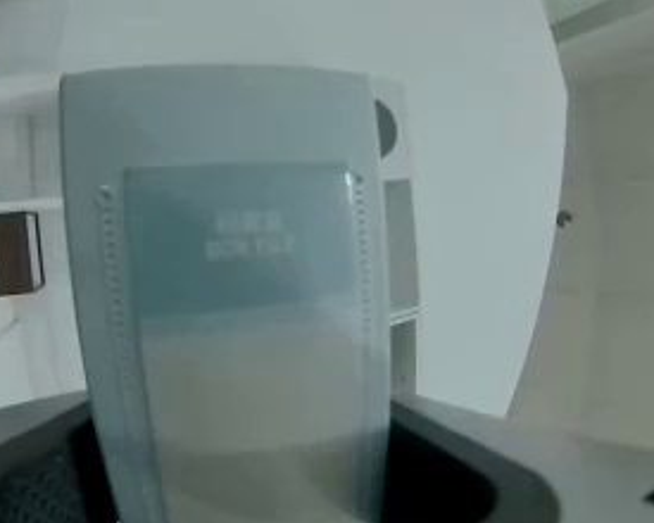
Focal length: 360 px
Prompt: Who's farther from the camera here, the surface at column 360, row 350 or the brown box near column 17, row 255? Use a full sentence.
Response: Depth comparison of the surface at column 360, row 350 and the brown box near column 17, row 255: the farther is the brown box near column 17, row 255.

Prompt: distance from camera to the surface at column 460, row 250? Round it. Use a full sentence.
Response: The scene depth at the surface at column 460, row 250 is 156 cm.

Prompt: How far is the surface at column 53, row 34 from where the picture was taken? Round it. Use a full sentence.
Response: Relative to the camera, the surface at column 53, row 34 sits at a depth of 70 cm.

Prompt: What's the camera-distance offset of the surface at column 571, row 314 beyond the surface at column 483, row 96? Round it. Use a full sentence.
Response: From the camera, the surface at column 571, row 314 is more distant than the surface at column 483, row 96 by 112 cm.

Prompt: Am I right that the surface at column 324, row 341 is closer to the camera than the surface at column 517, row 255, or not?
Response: Yes.

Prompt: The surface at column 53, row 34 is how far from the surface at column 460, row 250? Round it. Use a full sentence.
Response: In the real scene, the surface at column 460, row 250 and the surface at column 53, row 34 are separated by 168 cm, point to point.

